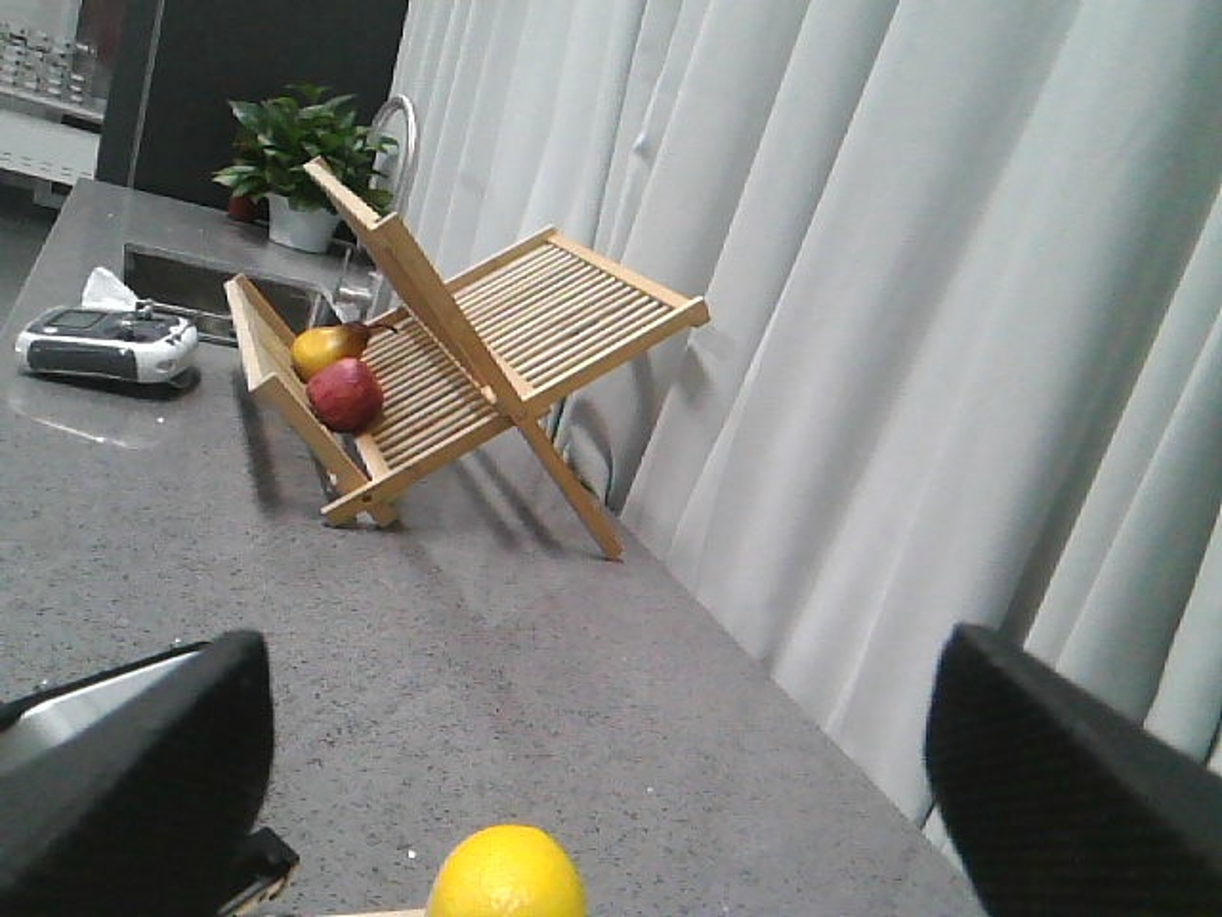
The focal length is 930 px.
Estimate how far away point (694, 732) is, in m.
0.677
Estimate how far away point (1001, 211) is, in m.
0.708
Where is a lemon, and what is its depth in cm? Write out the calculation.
Position in the image: (506, 870)
Edges: (440, 871), (577, 871)
Apparent size = 577 - 440 = 137 px
Real size ≈ 5.7 cm
Depth = focal length × real size / apparent size = 930 × 5.7 / 137 = 38.7 cm
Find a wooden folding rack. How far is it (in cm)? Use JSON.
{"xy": [527, 325], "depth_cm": 101.6}
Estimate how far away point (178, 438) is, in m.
0.904
